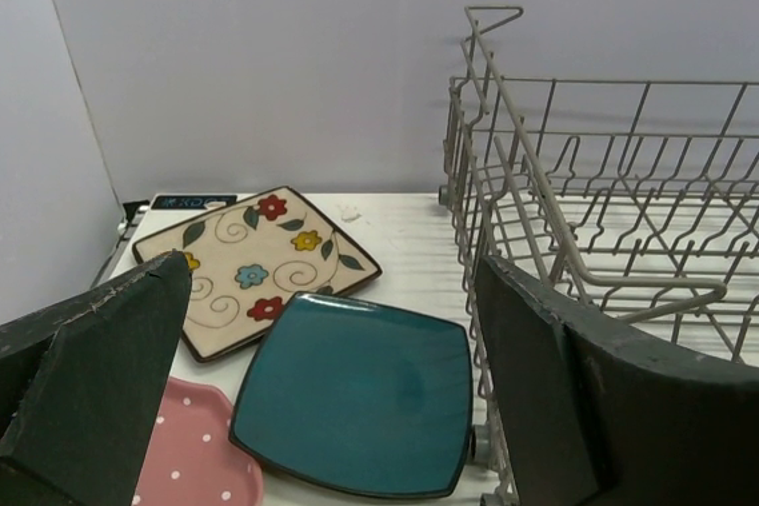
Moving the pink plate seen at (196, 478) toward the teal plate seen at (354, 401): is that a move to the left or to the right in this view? right
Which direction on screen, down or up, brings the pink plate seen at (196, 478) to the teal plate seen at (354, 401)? up
